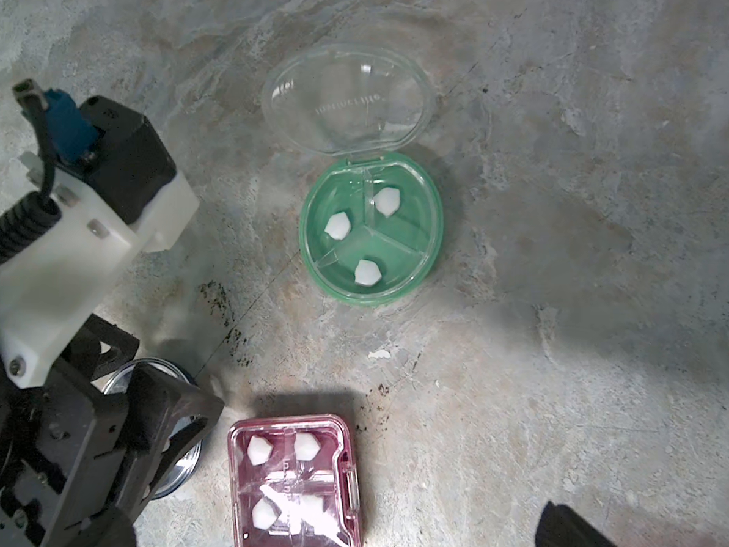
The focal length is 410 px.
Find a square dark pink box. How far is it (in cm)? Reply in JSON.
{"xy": [293, 463], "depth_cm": 21.0}
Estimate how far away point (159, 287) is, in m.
0.266
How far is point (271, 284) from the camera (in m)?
0.240
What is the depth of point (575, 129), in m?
0.198
